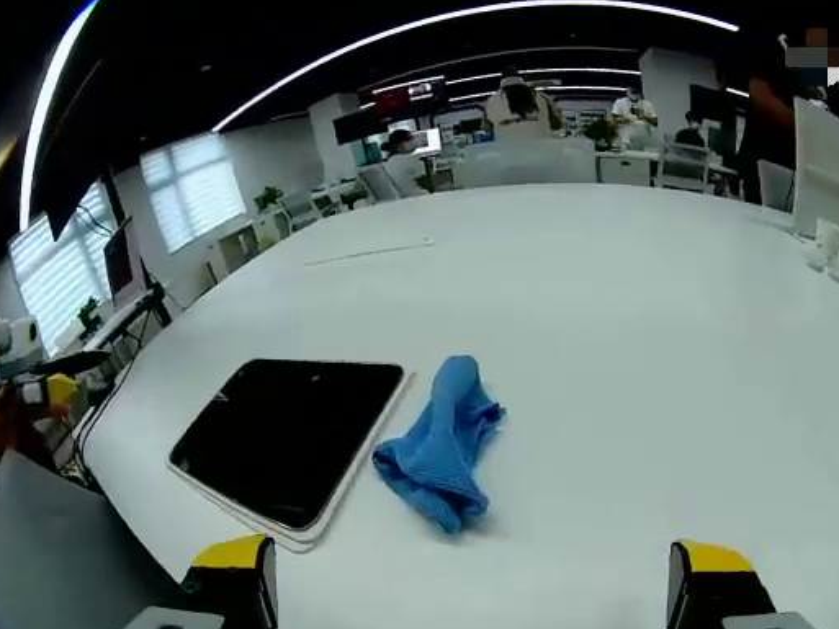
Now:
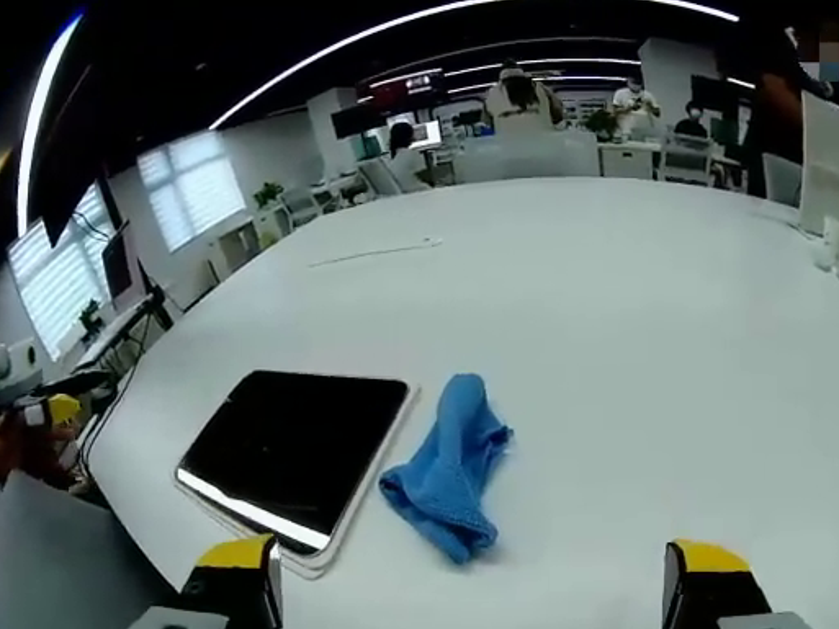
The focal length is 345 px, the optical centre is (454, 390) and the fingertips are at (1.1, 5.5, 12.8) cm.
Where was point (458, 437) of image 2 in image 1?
[451, 412]
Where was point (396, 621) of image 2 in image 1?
[386, 593]
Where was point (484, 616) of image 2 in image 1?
[476, 587]
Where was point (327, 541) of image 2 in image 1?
[319, 515]
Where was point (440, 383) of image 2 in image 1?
[435, 365]
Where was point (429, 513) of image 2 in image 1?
[420, 481]
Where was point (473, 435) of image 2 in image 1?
[465, 411]
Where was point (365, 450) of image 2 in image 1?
[359, 430]
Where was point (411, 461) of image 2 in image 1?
[404, 436]
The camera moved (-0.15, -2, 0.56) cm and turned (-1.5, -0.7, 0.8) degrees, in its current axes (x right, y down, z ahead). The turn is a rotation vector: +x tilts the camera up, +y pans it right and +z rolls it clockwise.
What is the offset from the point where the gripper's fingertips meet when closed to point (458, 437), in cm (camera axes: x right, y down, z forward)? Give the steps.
In image 1: (451, 412)
Lens distortion: small
With the camera's turn undone = (451, 412) rotated by (1.5, 0.7, -0.8) degrees = (455, 403)
Parallax in y = 403 - 437 = -34 px
Pixels from centre = 403 - 390 = 13 px
Depth = (focal length · move down - pixels from centre · move ahead) / parallax = (345 · (-2) - 13 · 0.56) / (-34) = (-690 - 7.28) / (-34) = -697.28 / (-34) = 20.5 cm
Right of the camera = (x - centre x) · depth / focal length = (458 - 454) · 20.5 / 345 = 0.2 cm
Down from the camera = (y - centre y) · depth / focal length = (437 - 390) · 20.5 / 345 = 2.8 cm
Offset = (right, down, depth) - fingertips = (0.2, 2.8, 20.5) - (1.1, 5.5, 12.8) = (-0.9, -2.7, 7.7) cm
Between the fingers? no
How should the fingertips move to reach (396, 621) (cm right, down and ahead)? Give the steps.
In image 1: (386, 593)
Lens distortion: too large to triangulate
Estimated depth ≈ 14.7 cm
Right of the camera ≈ -3.0 cm
Down from the camera ≈ 12.0 cm
Offset = (right, down, depth) - fingertips = (-3.0, 12.0, 14.7) - (1.1, 5.5, 12.8) = (-4.1, 6.5, 1.9) cm
Between the fingers? no
